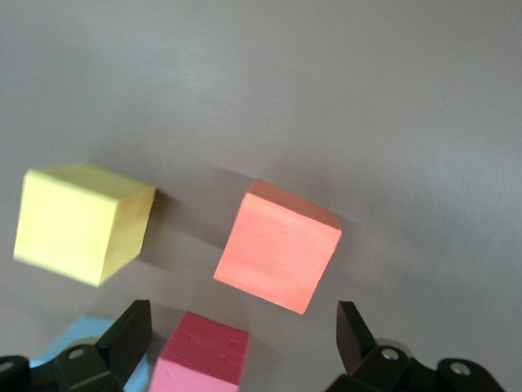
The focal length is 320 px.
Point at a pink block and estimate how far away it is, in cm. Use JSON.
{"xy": [283, 238], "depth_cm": 18.9}
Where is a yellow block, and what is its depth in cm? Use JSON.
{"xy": [84, 212], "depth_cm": 19.9}
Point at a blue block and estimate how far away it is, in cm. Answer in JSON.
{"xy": [86, 327], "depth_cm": 27.2}
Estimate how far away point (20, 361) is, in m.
0.099
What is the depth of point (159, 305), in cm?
27.4
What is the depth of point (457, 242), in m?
0.242
